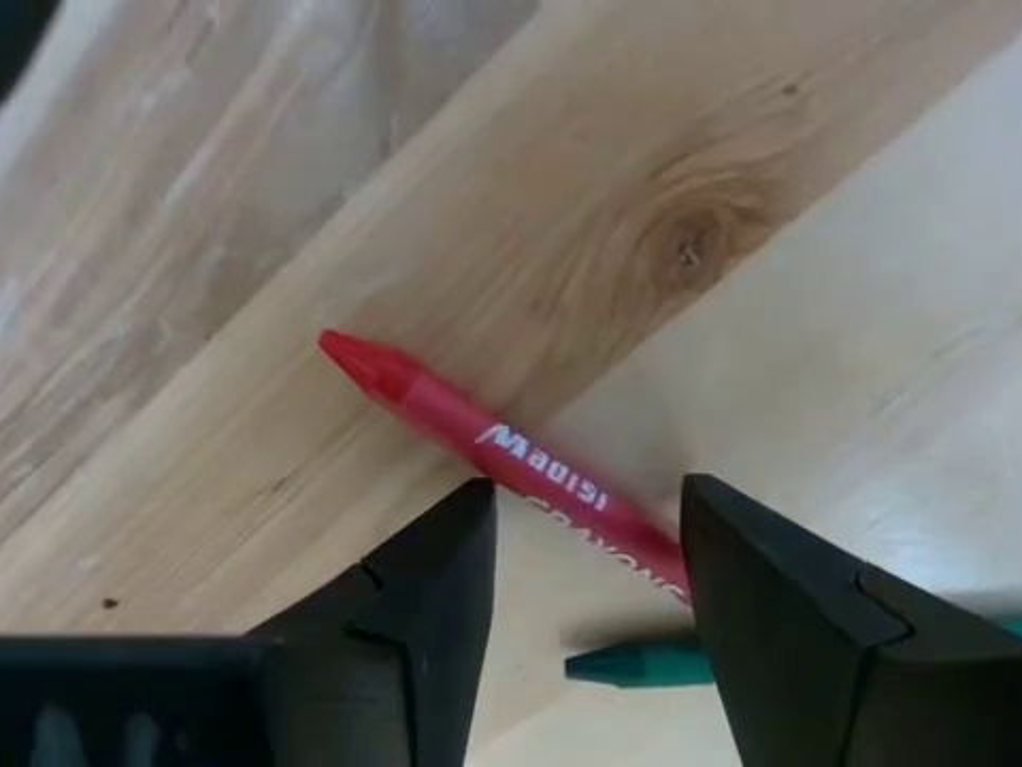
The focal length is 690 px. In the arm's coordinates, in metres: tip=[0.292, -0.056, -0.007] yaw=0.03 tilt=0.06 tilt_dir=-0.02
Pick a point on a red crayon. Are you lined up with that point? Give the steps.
Red crayon: at (484, 442)
Where the gripper would land: (594, 510)
Error right in the image ≈ -0.017 m
Error up in the image ≈ 0.013 m
Image right, in the arm's axes = (cos(yaw), sin(yaw)) = (cos(0.03), sin(0.03)) = (1.000, 0.030)
Image up, in the arm's axes = (-sin(yaw), cos(yaw)) = (-0.030, 1.000)
Move = error right * image right + error up * image up = -0.017 * (1.000, 0.030) + 0.013 * (-0.030, 1.000) = (-0.017, 0.012) m
Goal = tip + move = (0.292, -0.056) + (-0.017, 0.012) = (0.275, -0.044) m
Length of the move = sqrt((-0.017)^2 + 0.012^2) = 0.021 m
Lined up (within 0.02 m)? 0.021 >= 0.02, so no
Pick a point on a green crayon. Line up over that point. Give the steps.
Green crayon: at (644, 665)
Where the gripper would land: (594, 510)
Error right in the image ≈ 0.010 m
Error up in the image ≈ -0.031 m
Image right, in the arm's axes = (cos(yaw), sin(yaw)) = (cos(0.03), sin(0.03)) = (1.000, 0.030)
Image up, in the arm's axes = (-sin(yaw), cos(yaw)) = (-0.030, 1.000)
Move = error right * image right + error up * image up = 0.010 * (1.000, 0.030) + (-0.031) * (-0.030, 1.000) = (0.011, -0.031) m
Goal = tip + move = (0.292, -0.056) + (0.011, -0.031) = (0.303, -0.087) m
Length of the move = sqrt(0.011^2 + (-0.031)^2) = 0.033 m
Lined up already (within 0.02 m)? 0.033 >= 0.02, so no
